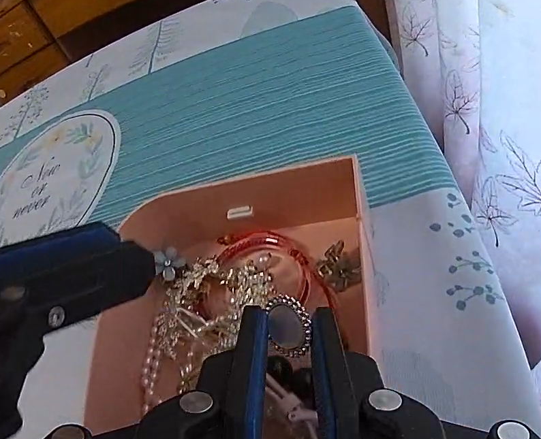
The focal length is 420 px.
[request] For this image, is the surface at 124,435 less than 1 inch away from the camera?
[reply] no
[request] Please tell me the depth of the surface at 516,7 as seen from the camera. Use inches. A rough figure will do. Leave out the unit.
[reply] 9
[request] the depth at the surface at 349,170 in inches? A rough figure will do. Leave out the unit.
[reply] 8
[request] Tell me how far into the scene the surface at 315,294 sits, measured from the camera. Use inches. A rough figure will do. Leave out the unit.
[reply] 8
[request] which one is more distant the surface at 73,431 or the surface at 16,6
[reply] surface at 16,6
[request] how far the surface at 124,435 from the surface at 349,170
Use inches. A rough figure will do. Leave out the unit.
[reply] 6
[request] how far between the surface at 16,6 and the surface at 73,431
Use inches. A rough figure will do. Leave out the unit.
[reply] 47
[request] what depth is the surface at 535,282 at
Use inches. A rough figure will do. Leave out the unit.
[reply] 17
